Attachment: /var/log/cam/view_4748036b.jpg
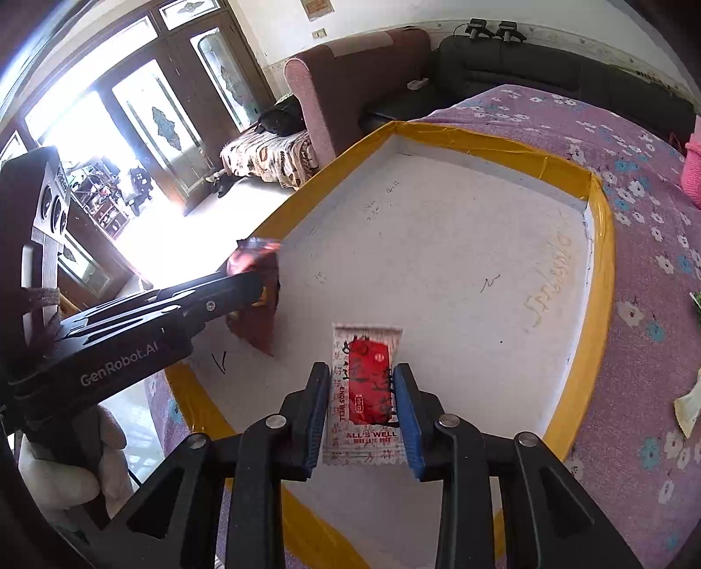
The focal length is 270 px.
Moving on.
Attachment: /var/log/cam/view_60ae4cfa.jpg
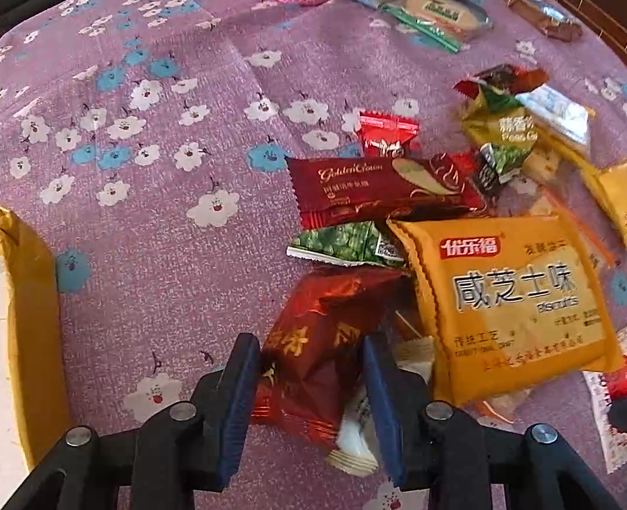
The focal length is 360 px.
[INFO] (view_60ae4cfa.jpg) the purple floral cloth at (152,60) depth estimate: 21.7 centimetres
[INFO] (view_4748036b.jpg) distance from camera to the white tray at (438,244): 19.1 centimetres
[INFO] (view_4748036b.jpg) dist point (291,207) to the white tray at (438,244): 12.1 centimetres
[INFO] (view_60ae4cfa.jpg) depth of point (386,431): 7.8 centimetres
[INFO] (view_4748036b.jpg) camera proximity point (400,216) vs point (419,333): point (419,333)
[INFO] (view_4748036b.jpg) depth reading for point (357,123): 114.9 centimetres
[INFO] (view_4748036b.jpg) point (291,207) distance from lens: 20.7 centimetres
